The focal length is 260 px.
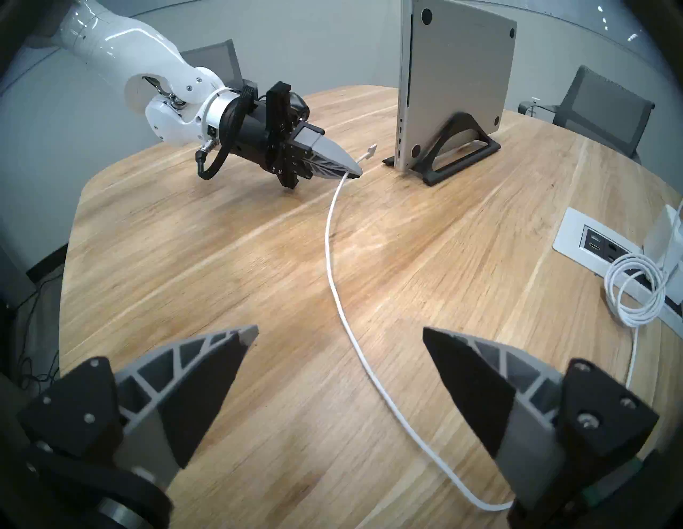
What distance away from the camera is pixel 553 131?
55.7 cm

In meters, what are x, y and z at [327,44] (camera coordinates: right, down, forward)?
(-0.076, -1.603, 1.761)

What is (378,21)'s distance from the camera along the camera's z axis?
1812 mm

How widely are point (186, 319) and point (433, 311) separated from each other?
0.724 feet

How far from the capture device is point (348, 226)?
308mm

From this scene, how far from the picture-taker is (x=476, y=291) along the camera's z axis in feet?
0.77

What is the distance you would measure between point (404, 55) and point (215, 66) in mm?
1622

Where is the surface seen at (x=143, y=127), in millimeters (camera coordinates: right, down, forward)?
(-1201, -812, 1405)

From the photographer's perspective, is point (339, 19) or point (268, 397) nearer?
point (268, 397)

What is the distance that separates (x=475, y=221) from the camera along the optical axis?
0.30 metres

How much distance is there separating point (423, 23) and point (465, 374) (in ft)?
1.14

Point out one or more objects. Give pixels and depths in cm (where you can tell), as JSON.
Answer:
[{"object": "macbook", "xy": [455, 75], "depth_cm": 32.5}, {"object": "black stand", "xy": [460, 147], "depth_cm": 43.8}, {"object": "cable", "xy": [329, 256]}]

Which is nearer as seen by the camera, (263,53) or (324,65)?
(263,53)

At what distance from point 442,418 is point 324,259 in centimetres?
17.4

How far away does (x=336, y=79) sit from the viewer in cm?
196.5

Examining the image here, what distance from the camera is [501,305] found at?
0.22 metres

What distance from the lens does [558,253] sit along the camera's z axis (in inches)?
10.31

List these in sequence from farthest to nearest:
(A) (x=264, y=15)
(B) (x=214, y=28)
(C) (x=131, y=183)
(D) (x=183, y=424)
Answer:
(A) (x=264, y=15)
(B) (x=214, y=28)
(C) (x=131, y=183)
(D) (x=183, y=424)
